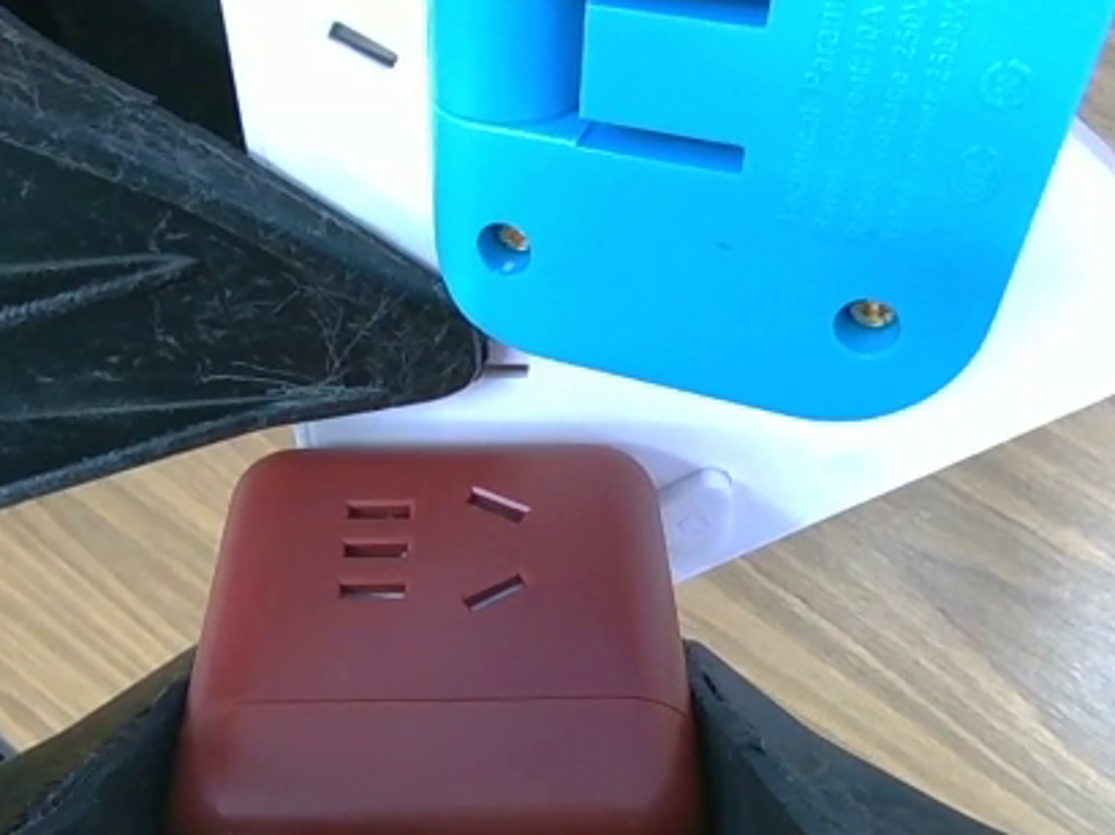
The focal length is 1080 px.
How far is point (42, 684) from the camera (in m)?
0.36
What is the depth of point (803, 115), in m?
0.09
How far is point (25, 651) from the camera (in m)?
0.36
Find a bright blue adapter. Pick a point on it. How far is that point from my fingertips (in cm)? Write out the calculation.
Where the fingertips would meet: at (448, 666), depth ≈ 14.9 cm
Bright blue adapter: at (757, 104), depth ≈ 8.6 cm
Forward = object depth - fingertip depth = 8.6 - 14.9 = -6.3 cm
Right of the fingertips ≈ 2.7 cm
Down from the fingertips ≈ -5.3 cm
Distance = √(forward² + right² + down²) = √((-6.3)² + 2.7² + (-5.3)²) = 8.7 cm
